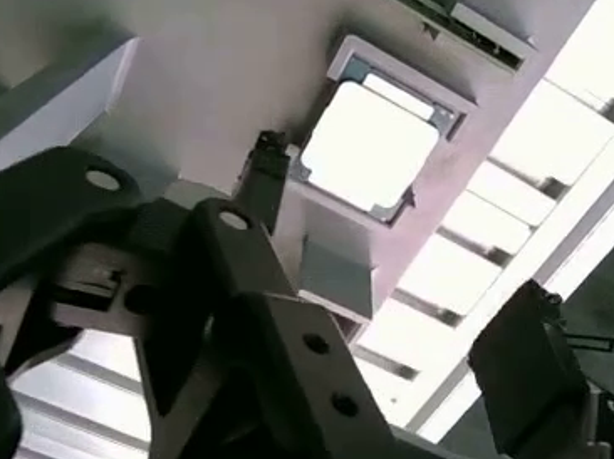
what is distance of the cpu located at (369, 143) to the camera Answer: approximately 257 mm
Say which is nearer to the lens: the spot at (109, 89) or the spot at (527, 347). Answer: the spot at (527, 347)
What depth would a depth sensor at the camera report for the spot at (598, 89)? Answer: approximately 264 mm
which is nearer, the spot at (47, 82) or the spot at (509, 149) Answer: the spot at (47, 82)
